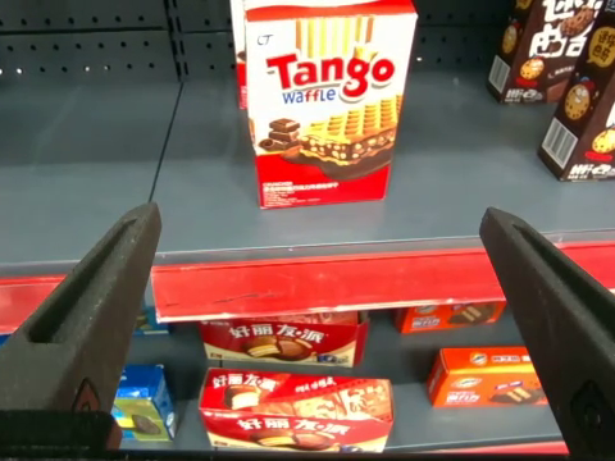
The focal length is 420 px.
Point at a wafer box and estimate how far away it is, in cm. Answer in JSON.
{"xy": [328, 46], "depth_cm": 23.9}
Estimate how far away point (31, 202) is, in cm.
32.1
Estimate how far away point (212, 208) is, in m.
0.31
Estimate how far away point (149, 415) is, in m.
0.50
